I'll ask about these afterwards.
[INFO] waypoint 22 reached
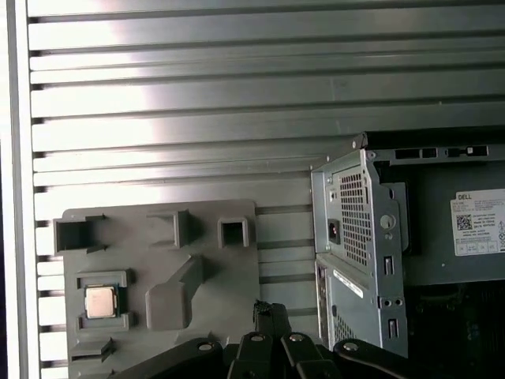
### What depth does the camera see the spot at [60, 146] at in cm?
35.9 cm

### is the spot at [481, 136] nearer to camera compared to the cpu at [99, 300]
yep

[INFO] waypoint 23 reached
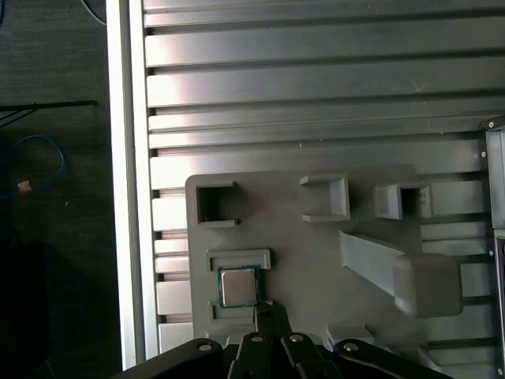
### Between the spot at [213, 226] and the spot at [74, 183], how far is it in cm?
110.6 cm

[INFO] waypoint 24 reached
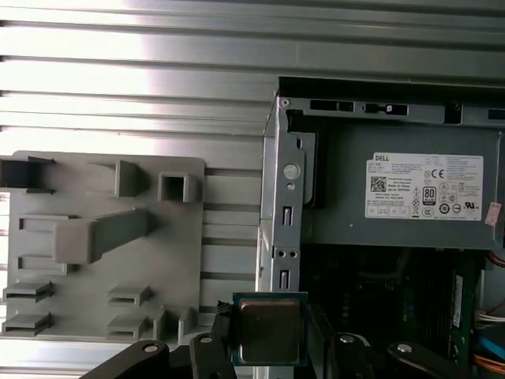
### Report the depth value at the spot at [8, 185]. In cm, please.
31.8 cm

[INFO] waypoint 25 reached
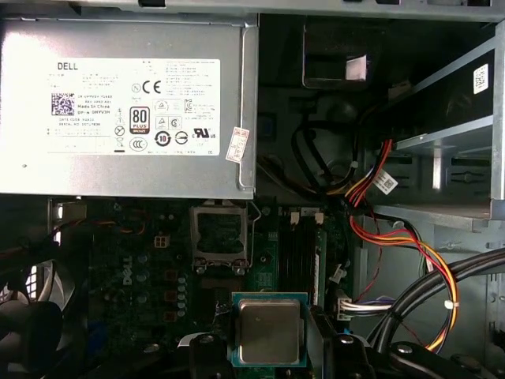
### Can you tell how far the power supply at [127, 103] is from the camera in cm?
13.7 cm

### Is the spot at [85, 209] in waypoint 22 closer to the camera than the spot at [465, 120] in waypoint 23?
nope

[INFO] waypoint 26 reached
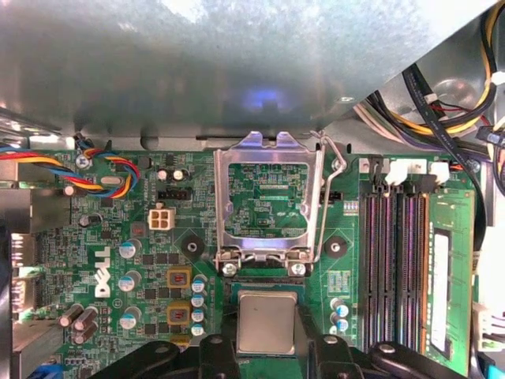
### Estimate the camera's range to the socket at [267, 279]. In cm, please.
16.0 cm

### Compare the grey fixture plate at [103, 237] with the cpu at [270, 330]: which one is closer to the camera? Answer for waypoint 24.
the cpu

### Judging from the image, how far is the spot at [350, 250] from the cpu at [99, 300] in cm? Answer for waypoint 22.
26.7 cm

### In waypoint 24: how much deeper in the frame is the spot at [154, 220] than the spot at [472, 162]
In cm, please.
14.9 cm

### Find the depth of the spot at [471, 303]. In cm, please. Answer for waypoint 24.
31.0 cm

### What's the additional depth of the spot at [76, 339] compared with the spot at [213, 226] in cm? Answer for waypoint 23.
88.1 cm

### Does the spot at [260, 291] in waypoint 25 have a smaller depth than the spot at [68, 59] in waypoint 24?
yep

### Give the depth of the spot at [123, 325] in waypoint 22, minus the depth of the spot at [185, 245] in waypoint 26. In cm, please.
17.3 cm

